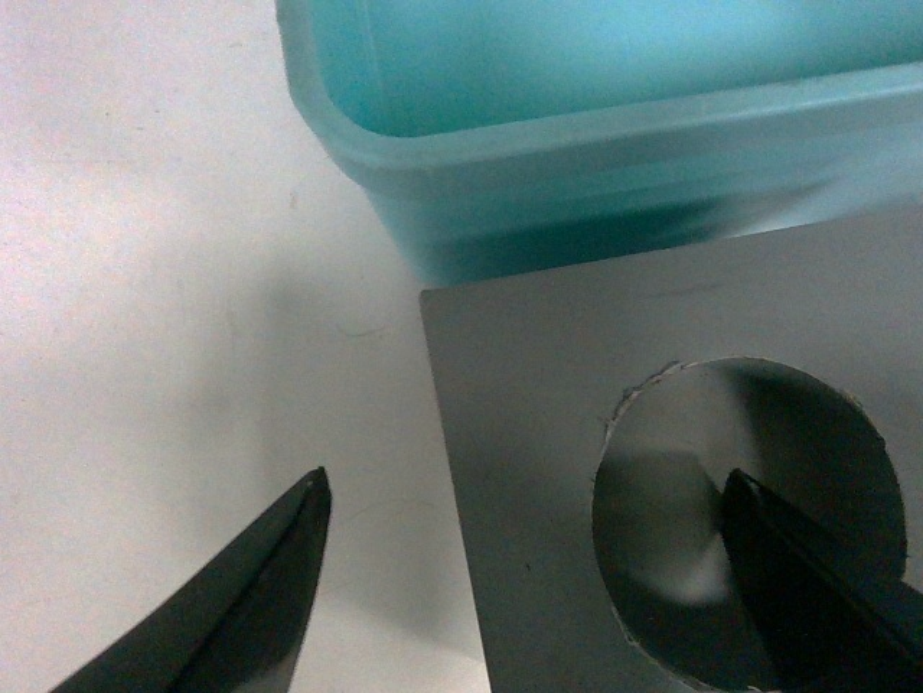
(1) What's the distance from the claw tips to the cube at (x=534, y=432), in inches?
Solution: 0.6
